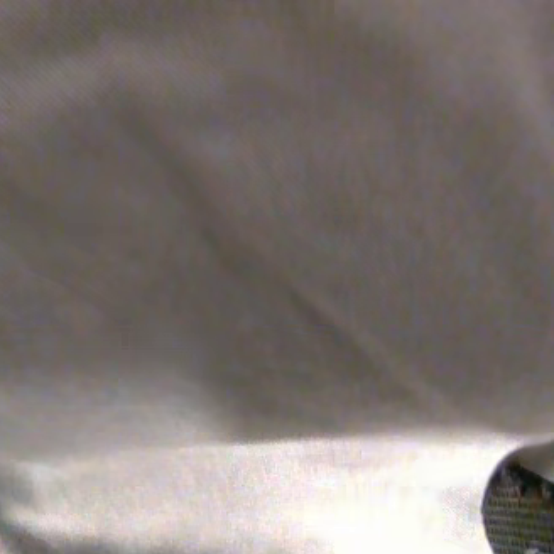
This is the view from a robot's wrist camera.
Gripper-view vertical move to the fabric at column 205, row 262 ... up
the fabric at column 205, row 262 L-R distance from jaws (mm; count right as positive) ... -3
